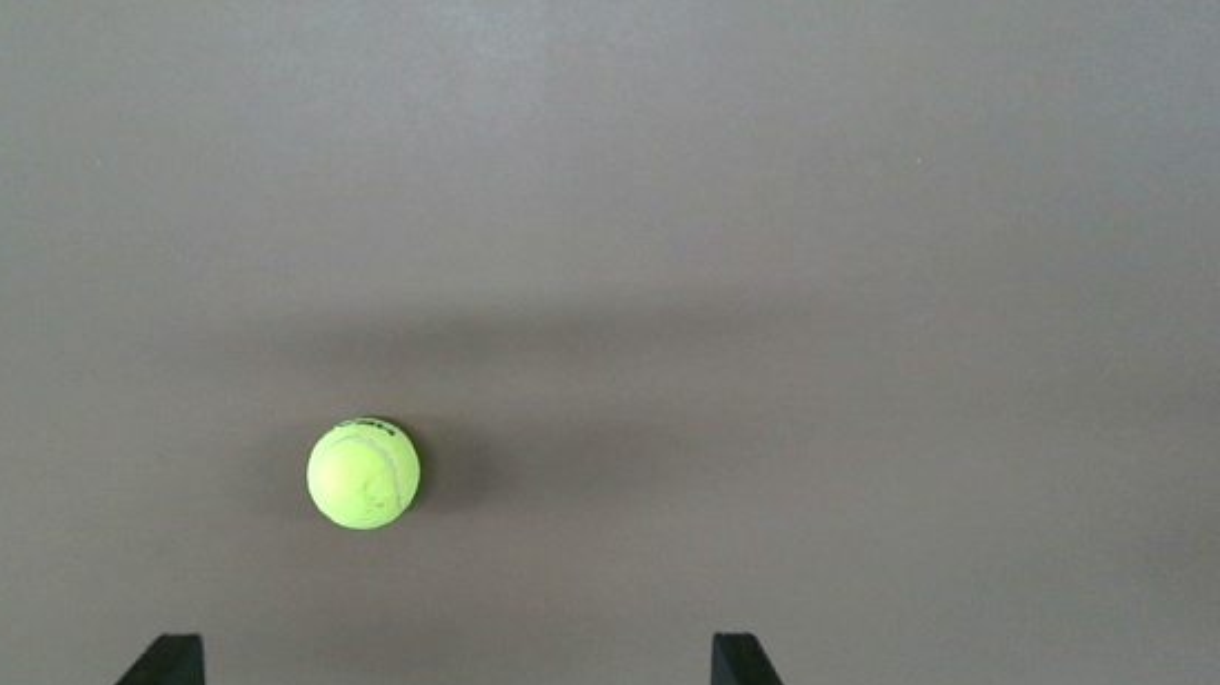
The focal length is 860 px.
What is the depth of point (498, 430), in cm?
54.8
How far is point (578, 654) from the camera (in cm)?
58.2
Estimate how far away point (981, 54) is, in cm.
50.0
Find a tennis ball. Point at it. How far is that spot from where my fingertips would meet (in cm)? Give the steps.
Where the fingertips would meet: at (461, 651), depth ≈ 16.4 cm
Tennis ball: at (363, 470), depth ≈ 48.2 cm
Forward = object depth − fingertip depth = 48.2 − 16.4 = 31.8 cm
Right of the fingertips ≈ -7.5 cm
Down from the fingertips ≈ 1.9 cm
Straight-line distance = √(forward² + right² + down²) = √(31.8² + (-7.5)² + 1.9²) = 32.7 cm
